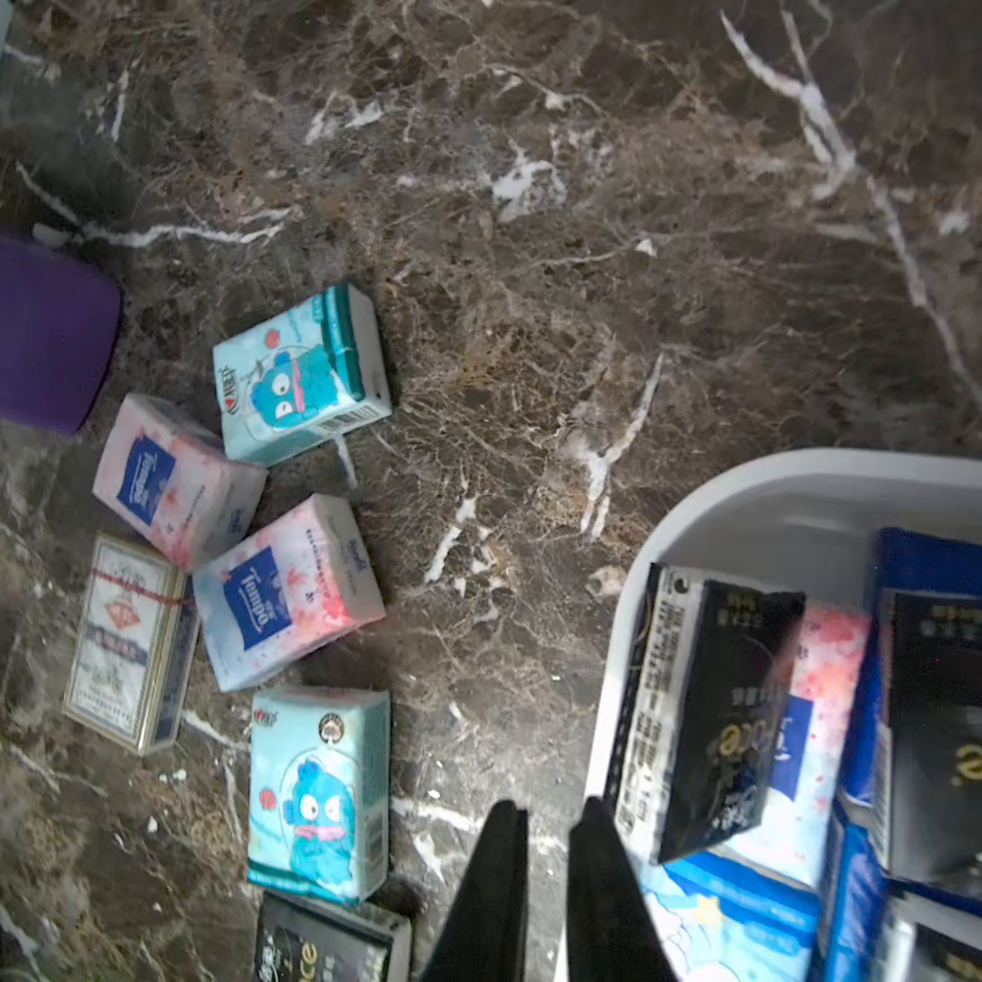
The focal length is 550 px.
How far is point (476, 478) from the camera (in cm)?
23.2
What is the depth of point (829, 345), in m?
0.192
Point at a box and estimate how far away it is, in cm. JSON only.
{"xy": [322, 731], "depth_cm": 21.5}
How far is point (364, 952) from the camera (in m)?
0.212
